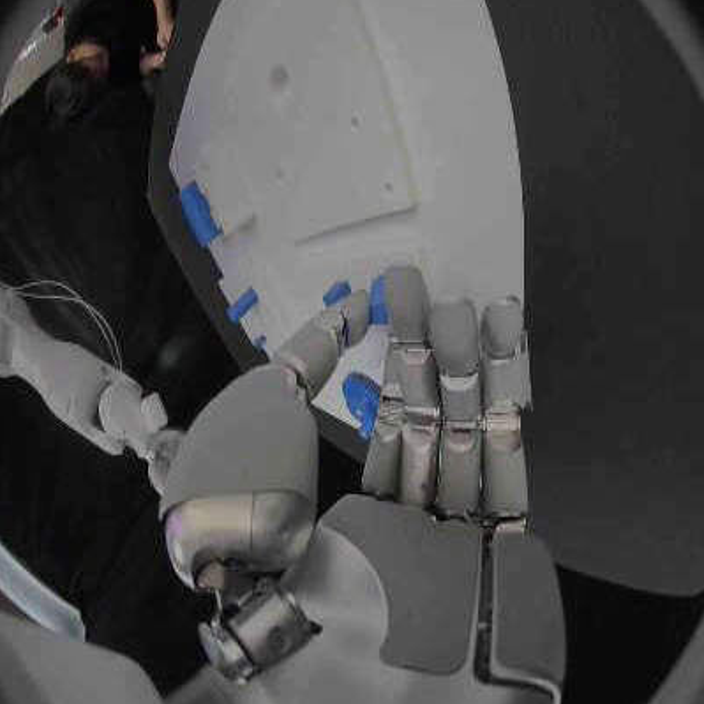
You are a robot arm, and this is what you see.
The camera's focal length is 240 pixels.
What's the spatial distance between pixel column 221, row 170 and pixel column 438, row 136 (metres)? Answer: Estimated: 0.188 m.
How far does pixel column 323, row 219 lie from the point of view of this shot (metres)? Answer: Somewhere near 0.145 m.
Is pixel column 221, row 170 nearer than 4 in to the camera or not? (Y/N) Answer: N
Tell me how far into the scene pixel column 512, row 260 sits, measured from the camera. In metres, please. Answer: Somewhere near 0.095 m.
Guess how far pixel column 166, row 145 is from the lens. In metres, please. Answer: Around 0.256 m.
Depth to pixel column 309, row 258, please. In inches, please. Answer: 7.2 in or so.
